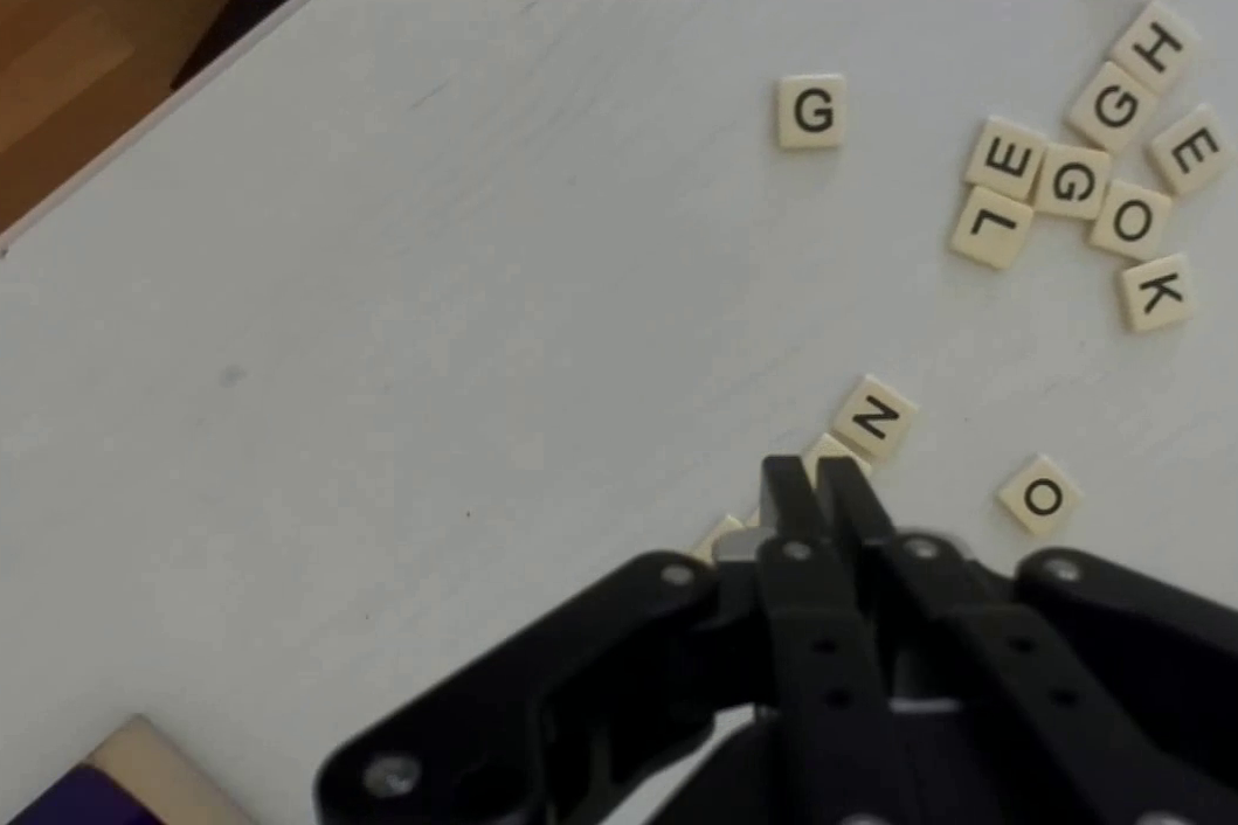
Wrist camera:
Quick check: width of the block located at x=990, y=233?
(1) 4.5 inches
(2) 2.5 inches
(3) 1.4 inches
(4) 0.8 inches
(4)
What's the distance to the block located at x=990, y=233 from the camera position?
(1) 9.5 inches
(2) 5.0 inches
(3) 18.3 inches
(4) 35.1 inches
(1)
